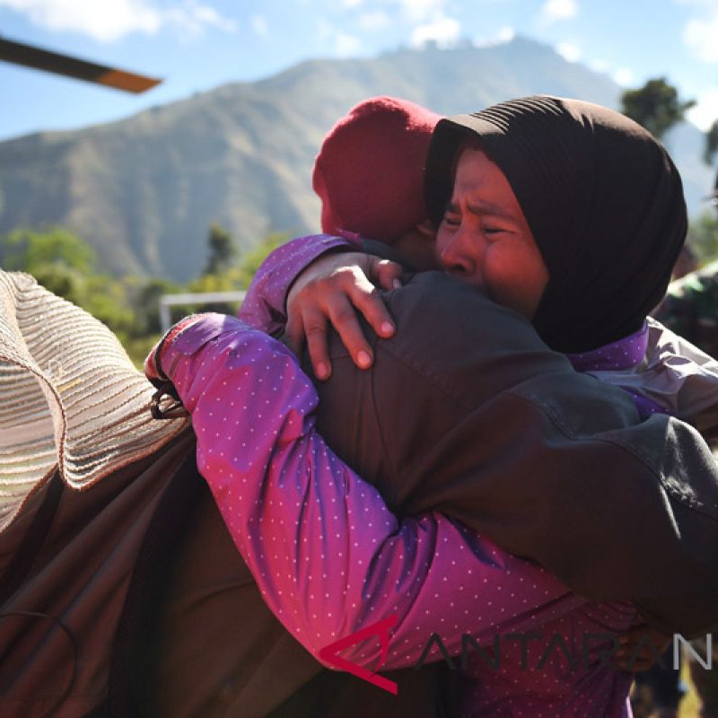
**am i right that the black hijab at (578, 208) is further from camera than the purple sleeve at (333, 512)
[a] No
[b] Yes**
b

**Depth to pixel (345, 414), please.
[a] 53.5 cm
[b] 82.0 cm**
b

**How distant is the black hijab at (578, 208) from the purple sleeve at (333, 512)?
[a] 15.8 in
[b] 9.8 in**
a

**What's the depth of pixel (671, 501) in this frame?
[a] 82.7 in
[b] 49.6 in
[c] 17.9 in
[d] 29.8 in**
d

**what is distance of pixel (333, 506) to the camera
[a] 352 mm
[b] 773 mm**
b

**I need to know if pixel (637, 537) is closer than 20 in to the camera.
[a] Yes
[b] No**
b

